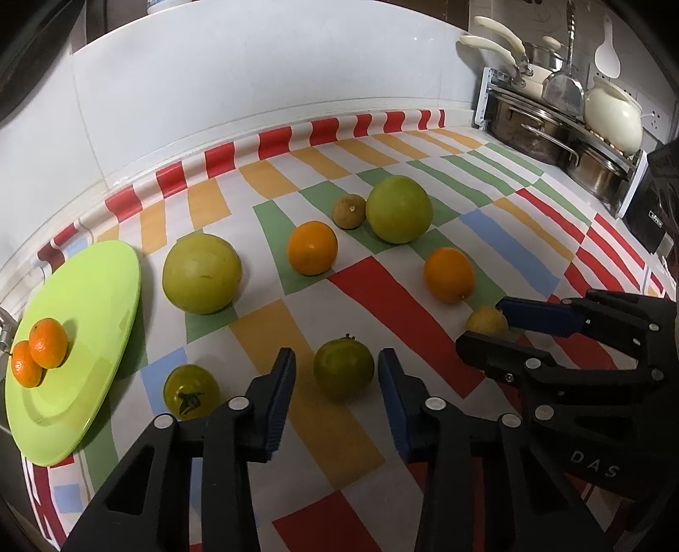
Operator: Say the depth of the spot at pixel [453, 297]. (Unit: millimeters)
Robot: ~145 millimeters
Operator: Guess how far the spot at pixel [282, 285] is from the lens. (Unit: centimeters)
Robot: ~16.7 centimeters
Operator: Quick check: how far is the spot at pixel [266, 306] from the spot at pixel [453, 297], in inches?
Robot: ~4.5 inches
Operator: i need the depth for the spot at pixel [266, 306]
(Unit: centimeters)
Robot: ~15.6 centimeters
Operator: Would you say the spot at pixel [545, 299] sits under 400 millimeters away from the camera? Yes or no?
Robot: Yes
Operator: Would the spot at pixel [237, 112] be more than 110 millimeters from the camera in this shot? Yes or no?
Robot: Yes
